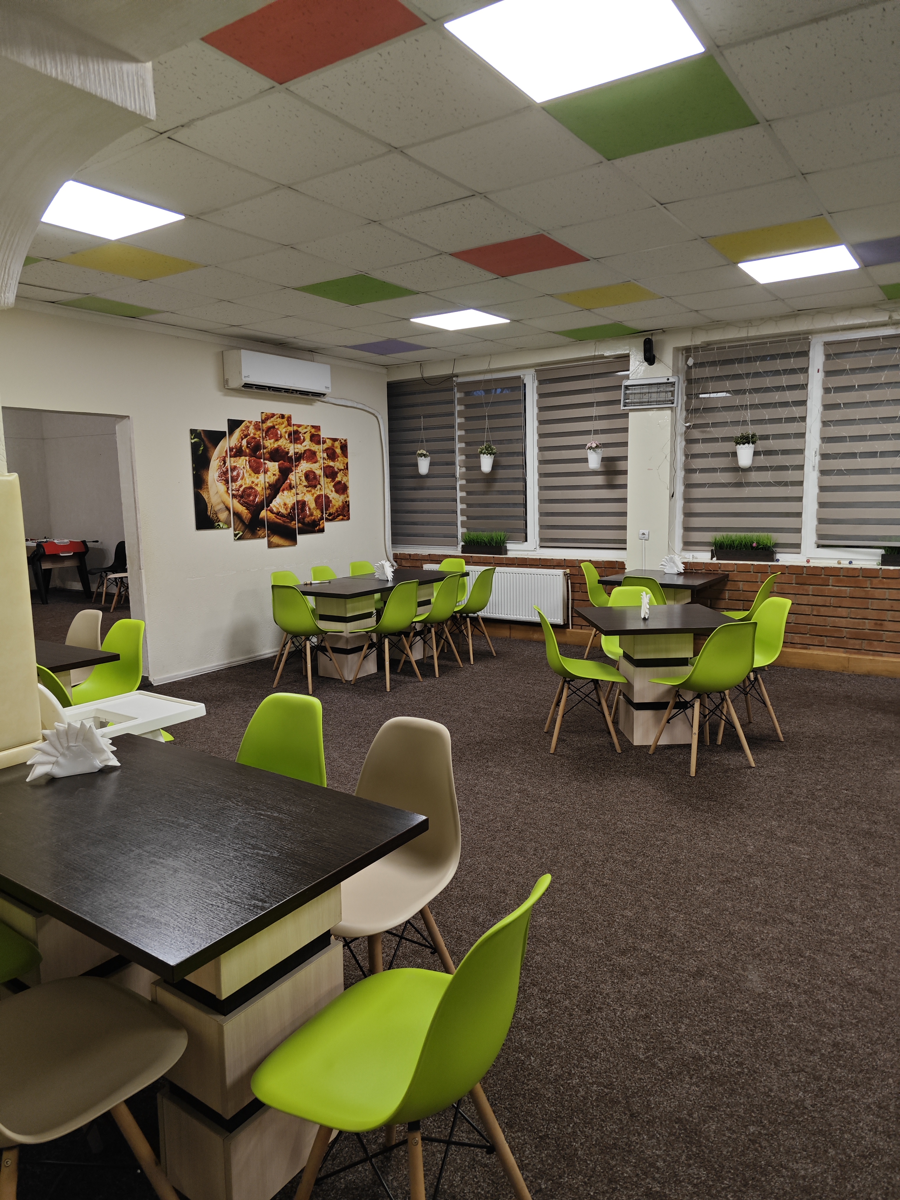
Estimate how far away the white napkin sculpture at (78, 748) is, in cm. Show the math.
Edges: (27, 761), (114, 748)
True size: about 24.4 cm
Apparent size = sqrt((114 - 27)^2 + (761 - 748)^2) = 88 px
Focal length: about 800 px
Depth = focal length * true size / apparent size = 800 * 24.4 / 88 = 221.8 cm
